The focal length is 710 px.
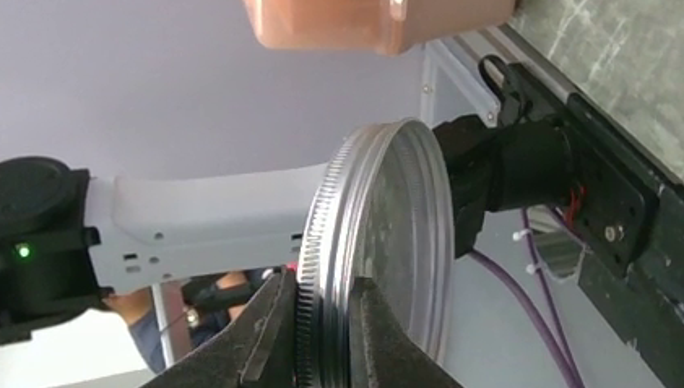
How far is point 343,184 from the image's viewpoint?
14.8 cm

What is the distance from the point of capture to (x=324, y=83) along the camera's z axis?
77.7 centimetres

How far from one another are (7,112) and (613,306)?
61.5cm

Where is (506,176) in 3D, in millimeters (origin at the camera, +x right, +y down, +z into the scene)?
(114, -12, 489)

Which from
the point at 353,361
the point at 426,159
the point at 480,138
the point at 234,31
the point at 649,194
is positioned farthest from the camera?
the point at 234,31

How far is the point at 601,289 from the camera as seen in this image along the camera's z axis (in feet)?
1.652

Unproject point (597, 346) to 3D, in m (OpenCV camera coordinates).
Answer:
(0.193, 0.115, 0.528)

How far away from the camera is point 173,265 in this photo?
44.2 cm

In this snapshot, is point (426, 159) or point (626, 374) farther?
point (626, 374)

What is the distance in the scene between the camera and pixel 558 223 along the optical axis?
21.44 inches

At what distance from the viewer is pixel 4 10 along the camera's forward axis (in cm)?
67.2

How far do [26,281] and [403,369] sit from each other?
0.387 metres

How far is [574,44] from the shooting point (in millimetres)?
503

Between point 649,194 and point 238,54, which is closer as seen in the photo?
point 649,194

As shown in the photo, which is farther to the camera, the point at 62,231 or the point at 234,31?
the point at 234,31

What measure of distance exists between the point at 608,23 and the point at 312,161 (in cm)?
43.9

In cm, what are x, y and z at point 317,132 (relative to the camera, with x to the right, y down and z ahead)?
(-2.8, -7.1, 81.4)

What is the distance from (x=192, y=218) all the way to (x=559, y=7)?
0.994ft

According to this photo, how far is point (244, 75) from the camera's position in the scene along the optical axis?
753mm

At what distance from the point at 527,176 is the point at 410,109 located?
1.125 feet

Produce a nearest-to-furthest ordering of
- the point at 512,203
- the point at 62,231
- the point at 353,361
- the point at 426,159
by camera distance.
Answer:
1. the point at 353,361
2. the point at 426,159
3. the point at 62,231
4. the point at 512,203

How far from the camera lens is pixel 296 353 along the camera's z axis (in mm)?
130

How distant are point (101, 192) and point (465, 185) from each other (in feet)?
0.747
